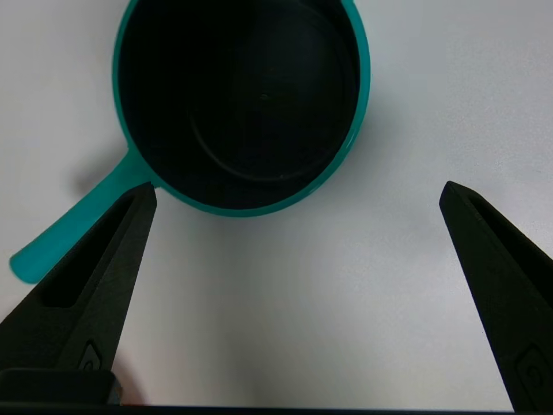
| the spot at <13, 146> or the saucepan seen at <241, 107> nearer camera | The saucepan seen at <241, 107>. |
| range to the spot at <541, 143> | 19 cm. |
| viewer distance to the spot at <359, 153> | 21 cm. |
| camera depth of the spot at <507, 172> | 20 cm. |
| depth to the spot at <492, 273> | 9 cm. |
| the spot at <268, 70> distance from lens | 21 cm. |
